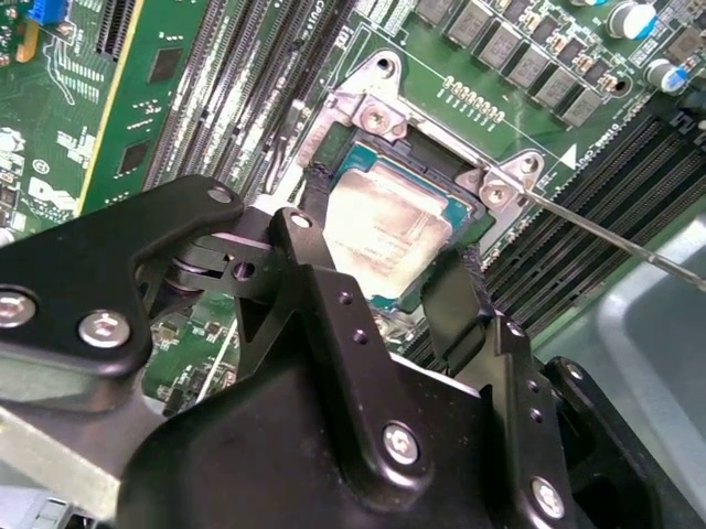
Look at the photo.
Give an estimate of the distance between point 627,237 and point 174,49. Measure in centimetres. Roughly is fine. Just the number.
=> 16
Does the gap between the lens and point 79,180 exceed 30 cm?
=> no
What depth would a depth sensor at the camera report for point 681,260 in centimetres? Roughly is fine. Just the number.
=> 15
Camera distance of point 627,237 in centimetres? Roughly is fine. Just the number.
=> 15
